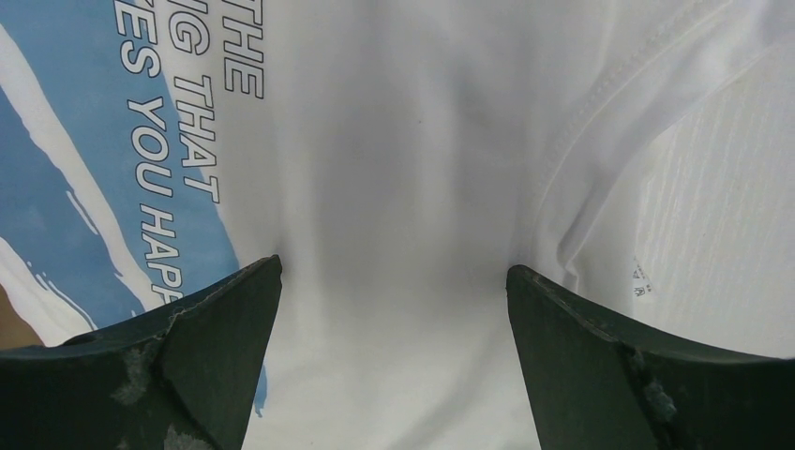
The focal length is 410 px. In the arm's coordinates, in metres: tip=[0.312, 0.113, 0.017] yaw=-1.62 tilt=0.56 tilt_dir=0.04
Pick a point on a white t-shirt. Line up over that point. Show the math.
White t-shirt: at (398, 142)
Going straight down, the gripper lands at: (392, 268)
Offset right in the image ≈ 0.002 m
Offset up in the image ≈ 0.047 m
Image right, in the arm's axes = (cos(yaw), sin(yaw)) = (cos(-1.62), sin(-1.62)) = (-0.049, -0.999)
Image up, in the arm's axes = (-sin(yaw), cos(yaw)) = (0.999, -0.049)
Move = offset right × image right + offset up × image up = 0.002 × (-0.049, -0.999) + 0.047 × (0.999, -0.049) = (0.047, -0.004) m
Target = tip + move = (0.312, 0.113) + (0.047, -0.004) = (0.359, 0.109) m
Distance to move = √(0.047² + (-0.004)²) = 0.047 m
Already lined up (within 0.02 m)? 0.047 ≥ 0.02, so no
